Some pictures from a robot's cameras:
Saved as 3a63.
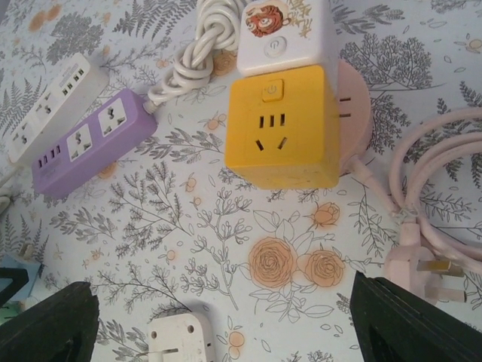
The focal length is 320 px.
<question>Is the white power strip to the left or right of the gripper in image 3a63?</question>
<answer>left</answer>
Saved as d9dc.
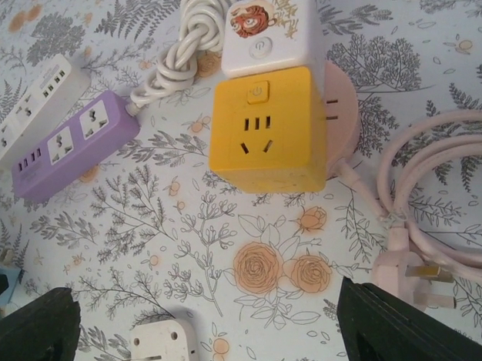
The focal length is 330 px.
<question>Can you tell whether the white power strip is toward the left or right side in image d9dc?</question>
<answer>left</answer>
